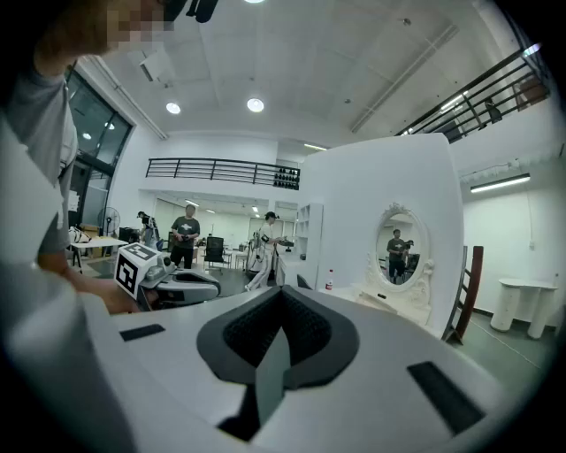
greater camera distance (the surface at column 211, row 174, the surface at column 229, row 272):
The surface at column 211, row 174
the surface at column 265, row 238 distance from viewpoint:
2.81 metres
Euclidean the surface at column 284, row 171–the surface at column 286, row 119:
1.99 metres
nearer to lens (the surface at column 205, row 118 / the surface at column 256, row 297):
The surface at column 256, row 297
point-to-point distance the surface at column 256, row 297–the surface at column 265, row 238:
2.75 metres
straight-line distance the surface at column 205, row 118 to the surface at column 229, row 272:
5.53 metres
